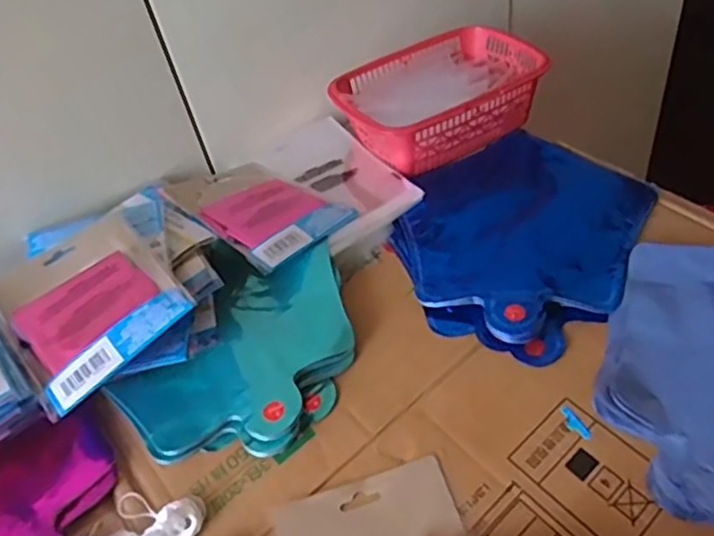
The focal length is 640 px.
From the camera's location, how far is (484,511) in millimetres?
424

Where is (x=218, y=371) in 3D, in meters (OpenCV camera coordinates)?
(-0.110, 0.082, 0.530)

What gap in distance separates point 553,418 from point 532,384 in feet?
0.100

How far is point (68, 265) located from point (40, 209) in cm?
19.3

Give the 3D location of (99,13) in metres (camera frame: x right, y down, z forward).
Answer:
(-0.258, -0.256, 0.649)

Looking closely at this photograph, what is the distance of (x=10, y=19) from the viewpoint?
63.3 centimetres

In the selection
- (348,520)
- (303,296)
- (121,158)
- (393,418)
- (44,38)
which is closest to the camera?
(348,520)

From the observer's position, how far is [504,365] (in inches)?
19.48

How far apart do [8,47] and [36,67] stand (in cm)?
2.9

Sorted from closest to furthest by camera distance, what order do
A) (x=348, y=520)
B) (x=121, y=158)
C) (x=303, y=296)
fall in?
(x=348, y=520) → (x=303, y=296) → (x=121, y=158)

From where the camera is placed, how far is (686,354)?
47.1 centimetres

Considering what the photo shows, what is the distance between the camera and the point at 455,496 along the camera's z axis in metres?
0.433

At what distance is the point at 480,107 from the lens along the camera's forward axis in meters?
0.633

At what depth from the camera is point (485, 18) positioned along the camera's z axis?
32.86 inches

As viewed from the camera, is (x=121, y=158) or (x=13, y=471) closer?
(x=13, y=471)

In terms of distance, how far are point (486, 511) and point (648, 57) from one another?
1247 millimetres

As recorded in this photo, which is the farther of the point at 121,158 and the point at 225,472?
the point at 121,158

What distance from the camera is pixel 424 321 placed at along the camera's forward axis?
53.2cm

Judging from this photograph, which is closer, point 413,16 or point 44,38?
point 44,38

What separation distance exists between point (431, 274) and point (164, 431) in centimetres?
24.4

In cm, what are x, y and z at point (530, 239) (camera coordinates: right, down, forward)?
(15.0, -2.4, 54.9)

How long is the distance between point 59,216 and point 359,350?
39.5 cm

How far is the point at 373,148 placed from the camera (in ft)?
2.166
